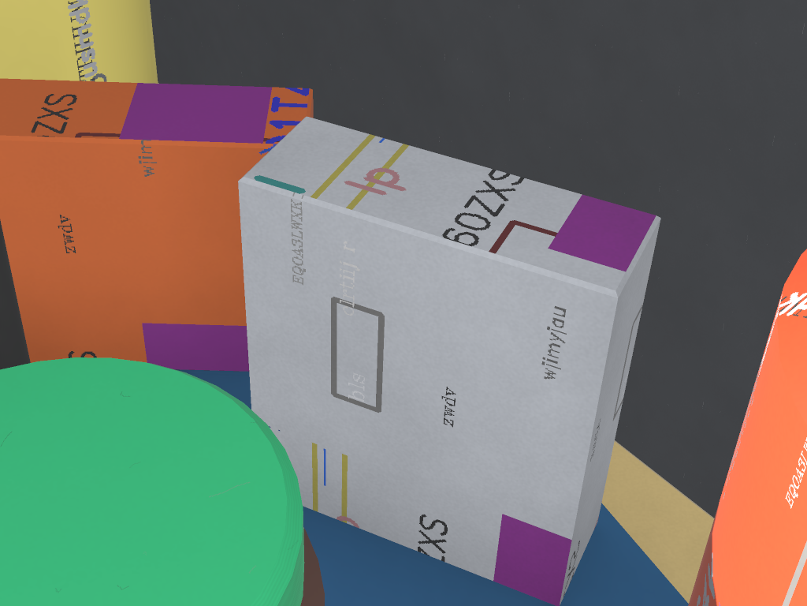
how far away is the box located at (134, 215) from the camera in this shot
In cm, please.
It's roughly 28.9 centimeters from the lens.
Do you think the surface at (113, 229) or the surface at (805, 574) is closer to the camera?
Pretty sure it's the surface at (805, 574).
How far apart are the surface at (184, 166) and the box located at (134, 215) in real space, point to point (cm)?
I'd say 1.9 centimeters.
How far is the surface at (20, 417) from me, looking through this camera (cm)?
The camera is 16.5 centimeters from the surface at (20, 417).
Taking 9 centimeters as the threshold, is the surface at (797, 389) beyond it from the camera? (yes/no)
yes
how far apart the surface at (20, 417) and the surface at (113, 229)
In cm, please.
About 13.2 centimeters.
